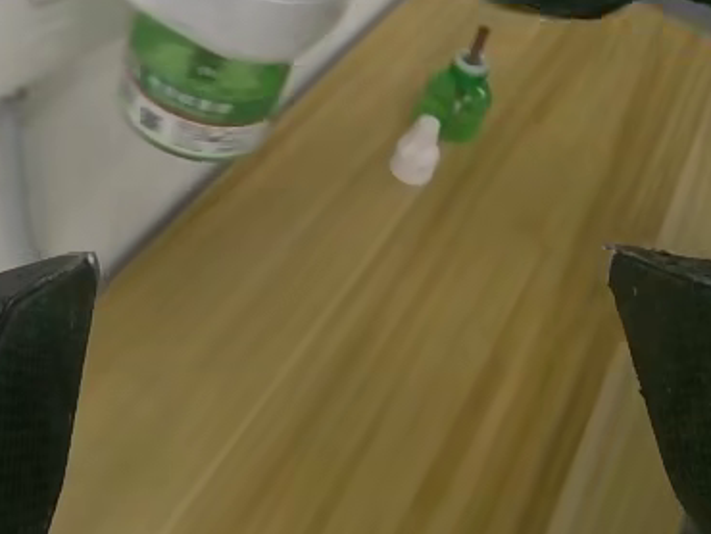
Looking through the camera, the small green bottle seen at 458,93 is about 0.449 meters away.
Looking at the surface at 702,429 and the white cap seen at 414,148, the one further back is the white cap seen at 414,148.
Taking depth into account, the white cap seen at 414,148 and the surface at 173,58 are 0.276 meters apart.
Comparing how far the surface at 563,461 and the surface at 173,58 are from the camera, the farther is the surface at 563,461.
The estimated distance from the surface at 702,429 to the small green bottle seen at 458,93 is 0.383 meters.
